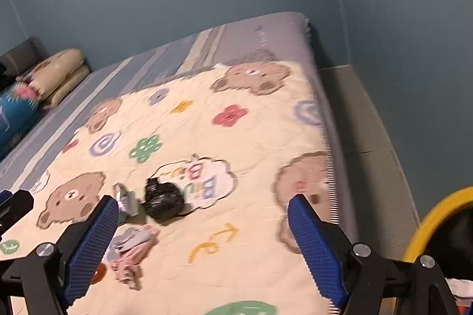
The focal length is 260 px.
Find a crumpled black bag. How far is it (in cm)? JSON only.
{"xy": [163, 201], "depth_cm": 41.8}
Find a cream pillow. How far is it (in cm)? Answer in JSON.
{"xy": [61, 71], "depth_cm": 175.9}
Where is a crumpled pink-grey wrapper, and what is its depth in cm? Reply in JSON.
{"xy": [130, 248], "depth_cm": 37.8}
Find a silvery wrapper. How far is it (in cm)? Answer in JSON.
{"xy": [127, 198], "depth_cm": 45.5}
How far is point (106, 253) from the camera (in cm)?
40.6
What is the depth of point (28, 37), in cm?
207.6
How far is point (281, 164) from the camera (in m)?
0.421
